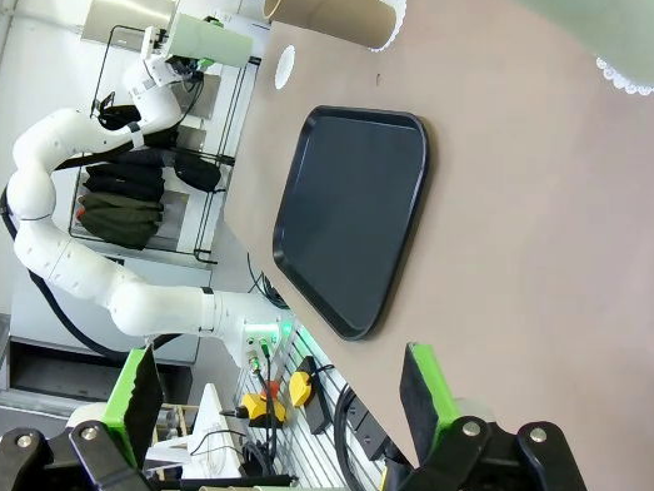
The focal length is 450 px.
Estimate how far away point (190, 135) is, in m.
4.25
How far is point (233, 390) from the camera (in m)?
3.38
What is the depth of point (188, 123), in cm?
420.8
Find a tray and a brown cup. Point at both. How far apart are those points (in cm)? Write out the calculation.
Tray: at (348, 213), depth: about 57.4 cm
Brown cup: at (309, 0), depth: about 48.4 cm
Gap in the image plane: about 25.4 cm
Depth gap = 57.4 - 48.4 = 9.0 cm
Straight-line distance = sqrt(gap in the image plane^2 + depth gap^2) = sqrt(25.4^2 + 9.0^2) = 26.9 cm
